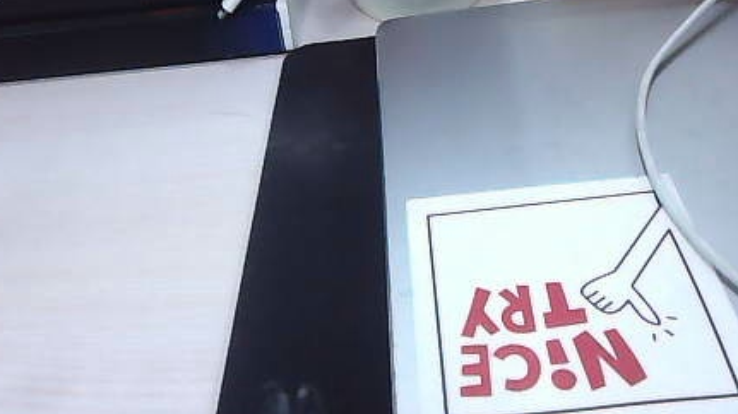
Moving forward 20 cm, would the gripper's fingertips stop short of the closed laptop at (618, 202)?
Nope

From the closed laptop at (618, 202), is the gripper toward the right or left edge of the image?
Left

